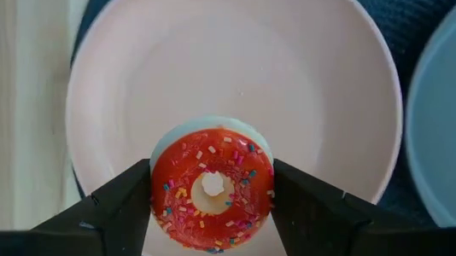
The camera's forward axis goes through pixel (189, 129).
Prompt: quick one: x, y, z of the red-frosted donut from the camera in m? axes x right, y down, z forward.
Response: (0.009, 0.023, 0.101)

